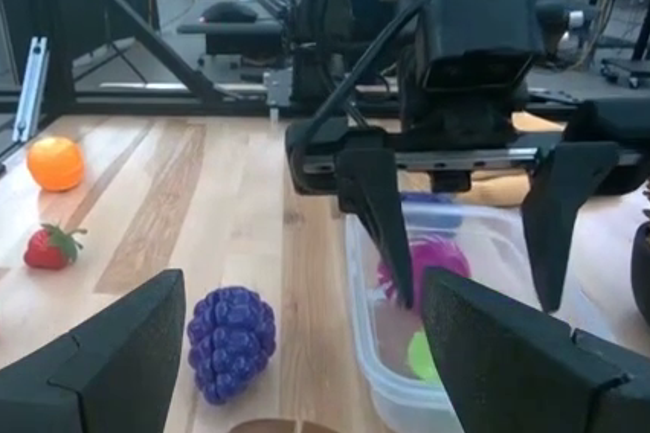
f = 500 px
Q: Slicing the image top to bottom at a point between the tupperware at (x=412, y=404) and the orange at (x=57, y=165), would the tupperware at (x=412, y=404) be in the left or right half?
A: right
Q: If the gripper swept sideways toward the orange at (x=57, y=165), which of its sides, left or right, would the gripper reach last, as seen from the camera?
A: left
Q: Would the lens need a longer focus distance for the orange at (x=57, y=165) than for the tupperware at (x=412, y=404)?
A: yes
